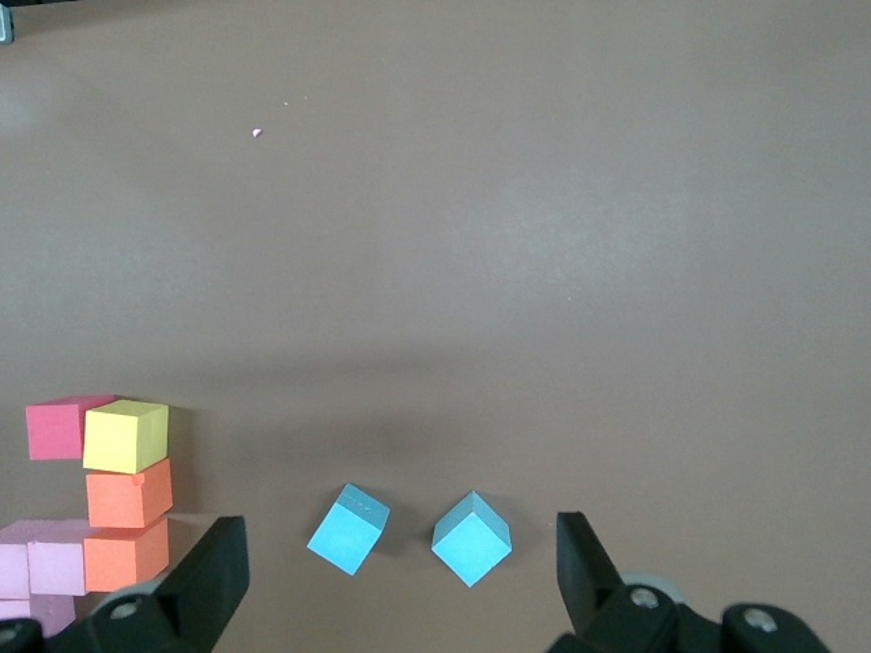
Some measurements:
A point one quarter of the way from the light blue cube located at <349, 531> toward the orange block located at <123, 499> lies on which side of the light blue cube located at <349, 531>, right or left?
left

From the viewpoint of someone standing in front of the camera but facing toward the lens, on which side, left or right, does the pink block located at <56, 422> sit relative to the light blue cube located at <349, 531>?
right

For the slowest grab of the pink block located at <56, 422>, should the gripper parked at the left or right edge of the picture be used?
right

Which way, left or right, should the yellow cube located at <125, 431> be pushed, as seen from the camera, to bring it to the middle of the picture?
right

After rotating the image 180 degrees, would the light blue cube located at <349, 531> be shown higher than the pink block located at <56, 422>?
yes

